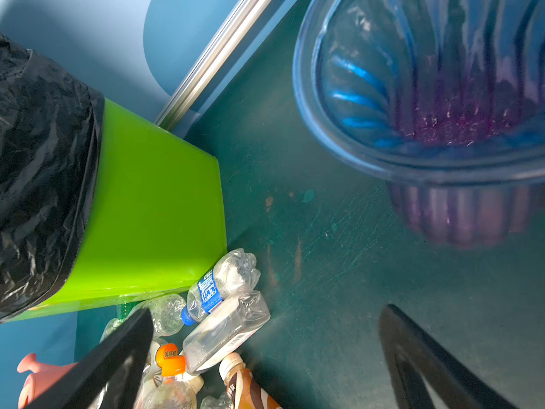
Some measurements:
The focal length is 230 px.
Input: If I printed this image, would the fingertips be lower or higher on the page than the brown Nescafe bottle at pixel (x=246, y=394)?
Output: higher
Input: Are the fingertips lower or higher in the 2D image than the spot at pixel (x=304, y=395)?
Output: higher
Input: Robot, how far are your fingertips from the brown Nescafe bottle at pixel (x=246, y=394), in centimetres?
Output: roughly 25.4 centimetres
